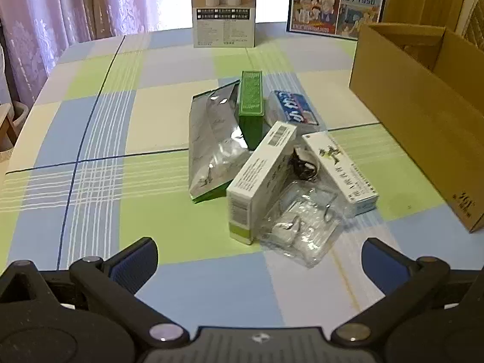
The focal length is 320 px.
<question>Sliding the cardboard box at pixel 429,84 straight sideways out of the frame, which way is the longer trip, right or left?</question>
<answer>left</answer>
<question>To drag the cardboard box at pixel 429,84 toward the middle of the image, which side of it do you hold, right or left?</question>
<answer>left</answer>
